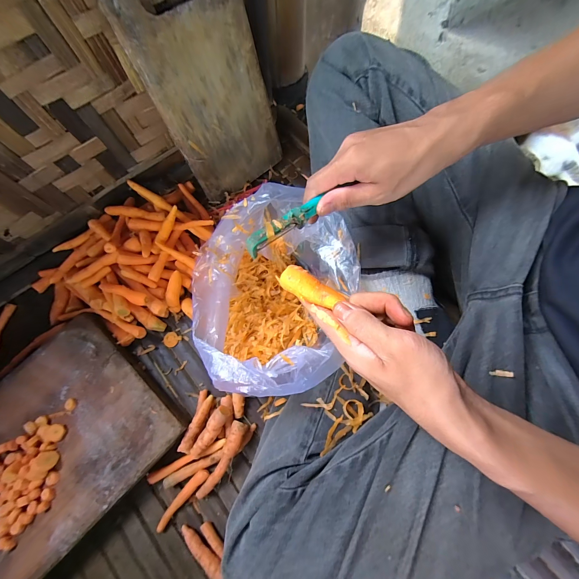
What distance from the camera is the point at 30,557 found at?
1.027 feet

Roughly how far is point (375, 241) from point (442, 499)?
25.5 centimetres

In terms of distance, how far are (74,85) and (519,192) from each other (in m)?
0.520

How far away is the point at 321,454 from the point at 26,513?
1.200 ft

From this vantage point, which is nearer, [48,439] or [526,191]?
[526,191]

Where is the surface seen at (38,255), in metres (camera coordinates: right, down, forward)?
(-0.391, -0.053, 0.435)

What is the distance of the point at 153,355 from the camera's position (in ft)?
1.362

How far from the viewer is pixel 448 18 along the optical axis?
64.6 cm

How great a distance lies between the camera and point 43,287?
43.8 cm

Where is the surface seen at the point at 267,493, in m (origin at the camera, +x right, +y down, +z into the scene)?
(-0.020, 0.178, 0.243)

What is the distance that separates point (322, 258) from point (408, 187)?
5.13 inches

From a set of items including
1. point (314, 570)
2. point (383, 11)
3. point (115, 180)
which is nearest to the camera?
point (314, 570)

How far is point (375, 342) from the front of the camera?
0.202 meters

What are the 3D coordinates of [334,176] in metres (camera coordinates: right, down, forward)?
(0.041, -0.102, 0.251)

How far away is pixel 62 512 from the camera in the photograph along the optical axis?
1.077 feet

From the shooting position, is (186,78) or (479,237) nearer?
(479,237)

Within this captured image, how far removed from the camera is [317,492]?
0.234m

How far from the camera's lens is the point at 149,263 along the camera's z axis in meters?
0.419

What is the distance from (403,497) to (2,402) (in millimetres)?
495

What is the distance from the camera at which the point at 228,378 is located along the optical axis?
22.8 centimetres

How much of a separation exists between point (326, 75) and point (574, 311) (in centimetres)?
35.3

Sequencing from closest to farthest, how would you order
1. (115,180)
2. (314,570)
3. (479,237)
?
(314,570)
(479,237)
(115,180)

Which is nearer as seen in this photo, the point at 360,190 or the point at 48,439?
the point at 360,190
